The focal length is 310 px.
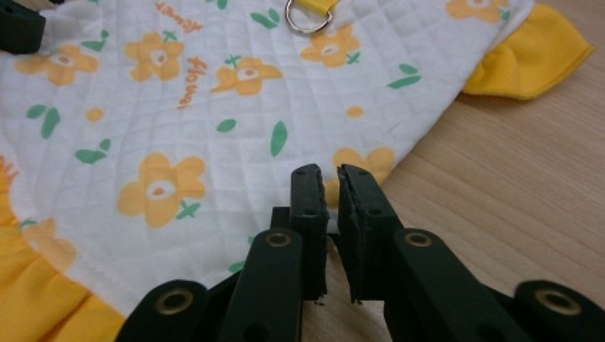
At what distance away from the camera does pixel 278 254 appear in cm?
6.5

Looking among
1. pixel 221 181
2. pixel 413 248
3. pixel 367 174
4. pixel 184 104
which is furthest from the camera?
pixel 184 104

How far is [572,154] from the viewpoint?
0.125 m

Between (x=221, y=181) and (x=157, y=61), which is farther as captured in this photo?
(x=157, y=61)

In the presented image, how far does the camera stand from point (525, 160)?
0.410ft

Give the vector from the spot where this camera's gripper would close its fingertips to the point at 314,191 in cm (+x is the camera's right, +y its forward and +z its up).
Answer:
(-0.5, -2.9, 0.3)

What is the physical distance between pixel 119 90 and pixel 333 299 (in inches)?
5.09

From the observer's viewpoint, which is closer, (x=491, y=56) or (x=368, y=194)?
(x=368, y=194)

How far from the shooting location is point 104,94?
13.9 cm

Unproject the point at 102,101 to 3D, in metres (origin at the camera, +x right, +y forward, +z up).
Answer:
(-0.089, 0.137, 0.031)

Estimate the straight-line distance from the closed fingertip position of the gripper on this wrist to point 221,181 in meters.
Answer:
0.038

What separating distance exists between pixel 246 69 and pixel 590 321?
137 mm

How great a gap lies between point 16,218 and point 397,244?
0.130 metres

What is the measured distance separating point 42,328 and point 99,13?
148mm

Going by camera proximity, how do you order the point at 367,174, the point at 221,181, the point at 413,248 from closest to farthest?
the point at 413,248 < the point at 367,174 < the point at 221,181

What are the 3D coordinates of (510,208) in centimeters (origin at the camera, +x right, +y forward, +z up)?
(7.8, 11.5, -1.4)

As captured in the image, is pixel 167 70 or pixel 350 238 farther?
pixel 167 70

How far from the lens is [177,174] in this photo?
11.4 cm

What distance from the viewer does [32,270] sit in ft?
0.315

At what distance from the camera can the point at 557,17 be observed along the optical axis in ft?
0.461

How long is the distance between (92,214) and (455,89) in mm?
146

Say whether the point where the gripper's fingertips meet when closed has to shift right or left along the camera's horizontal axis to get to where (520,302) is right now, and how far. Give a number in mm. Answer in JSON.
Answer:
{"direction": "right", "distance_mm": 31}

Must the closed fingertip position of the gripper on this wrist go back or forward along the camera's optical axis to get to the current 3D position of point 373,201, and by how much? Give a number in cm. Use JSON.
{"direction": "back", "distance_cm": 3.5}

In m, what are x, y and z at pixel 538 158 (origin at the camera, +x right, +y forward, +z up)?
(0.097, 0.125, 0.005)

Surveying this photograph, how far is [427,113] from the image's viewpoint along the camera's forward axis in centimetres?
12.5

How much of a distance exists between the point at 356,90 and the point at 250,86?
0.046 metres

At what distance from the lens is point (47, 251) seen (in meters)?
0.100
